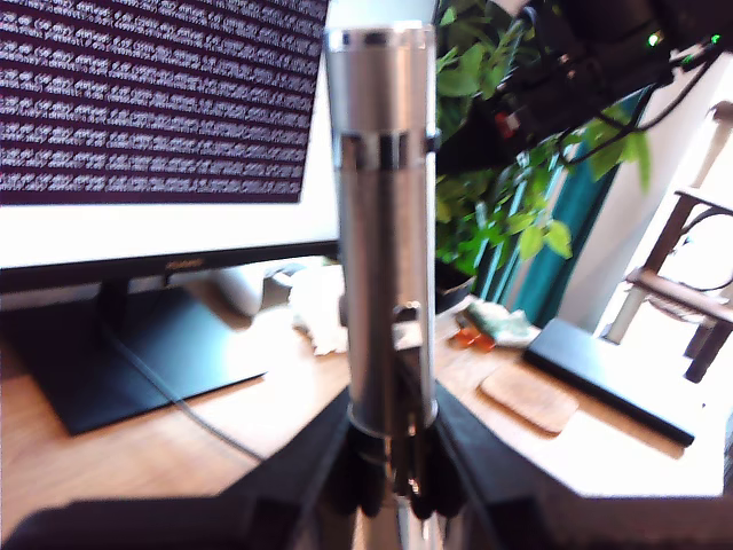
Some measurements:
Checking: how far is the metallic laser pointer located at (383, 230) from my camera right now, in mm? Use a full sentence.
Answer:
Seen from the camera, the metallic laser pointer located at (383, 230) lies at a depth of 79 millimetres.
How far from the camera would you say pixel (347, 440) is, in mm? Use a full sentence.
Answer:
Pixel (347, 440) is at a depth of 103 millimetres.
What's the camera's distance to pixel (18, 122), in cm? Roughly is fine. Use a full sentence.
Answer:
In this image, the depth of pixel (18, 122) is roughly 31 centimetres.
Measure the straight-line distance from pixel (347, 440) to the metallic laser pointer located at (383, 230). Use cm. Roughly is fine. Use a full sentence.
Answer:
The distance separating pixel (347, 440) and the metallic laser pointer located at (383, 230) is roughly 5 centimetres.
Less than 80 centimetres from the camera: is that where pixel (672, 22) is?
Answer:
Yep.
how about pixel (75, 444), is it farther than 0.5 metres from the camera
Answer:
Nope.
